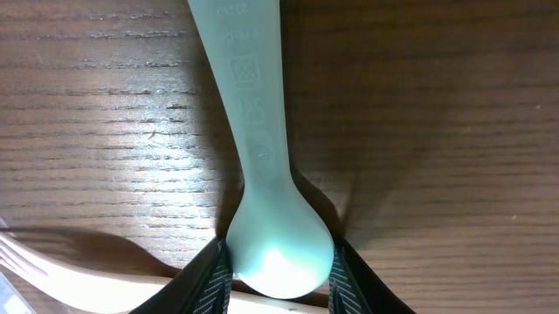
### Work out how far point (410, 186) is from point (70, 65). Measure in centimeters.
9.1 cm

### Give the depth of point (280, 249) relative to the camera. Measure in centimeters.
8.4 cm

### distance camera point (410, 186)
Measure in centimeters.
8.1 cm

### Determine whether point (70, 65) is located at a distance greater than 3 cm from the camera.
Yes

